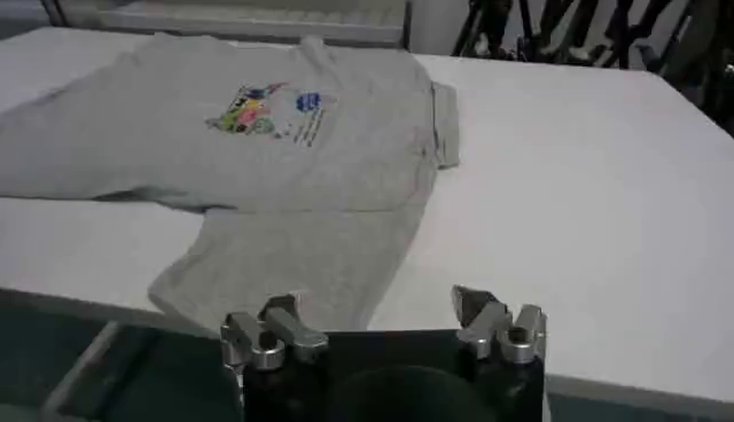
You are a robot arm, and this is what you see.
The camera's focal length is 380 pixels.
What's the z-distance of point (70, 335) from the camera (millimeters)? 1050 millimeters
How far is point (603, 26) located from point (70, 335) (millimeters)? 1897 millimeters
How far away from the viewer does point (549, 130) sit (millimeters)? 496 millimeters
From where this photo was taken, how far away is point (696, 209) (millimeters)? 381 millimeters
Which is the closer of the two, point (603, 26) or point (664, 63)? Point (664, 63)
Depth reading at point (86, 22) (millimeters)? 1100 millimeters
